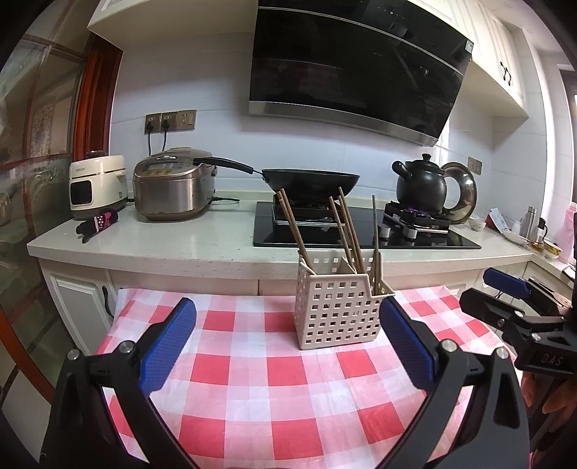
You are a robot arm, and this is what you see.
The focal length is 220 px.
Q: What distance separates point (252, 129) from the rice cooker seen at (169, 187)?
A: Approx. 49.1 cm
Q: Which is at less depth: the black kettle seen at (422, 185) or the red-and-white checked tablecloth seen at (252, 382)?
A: The red-and-white checked tablecloth
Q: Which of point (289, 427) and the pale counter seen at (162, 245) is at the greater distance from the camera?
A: The pale counter seen at (162, 245)
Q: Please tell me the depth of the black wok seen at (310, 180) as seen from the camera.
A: Approx. 57.0 cm
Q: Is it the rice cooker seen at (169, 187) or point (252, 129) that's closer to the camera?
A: The rice cooker seen at (169, 187)
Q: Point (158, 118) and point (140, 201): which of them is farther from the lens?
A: Point (158, 118)
